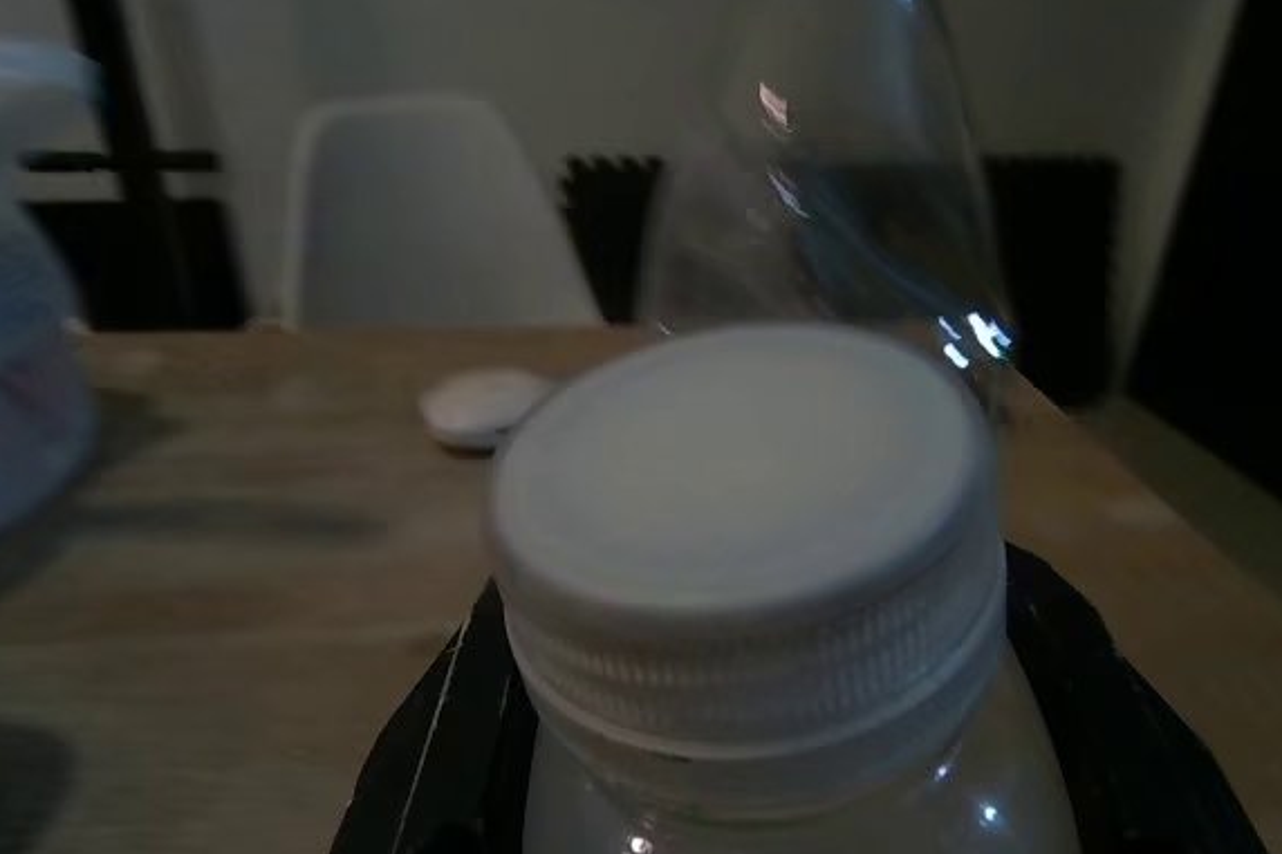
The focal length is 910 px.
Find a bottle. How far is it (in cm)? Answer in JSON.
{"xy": [796, 765], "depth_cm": 6.0}
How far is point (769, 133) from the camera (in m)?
0.139
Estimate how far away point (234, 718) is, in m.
0.252
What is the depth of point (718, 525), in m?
0.062
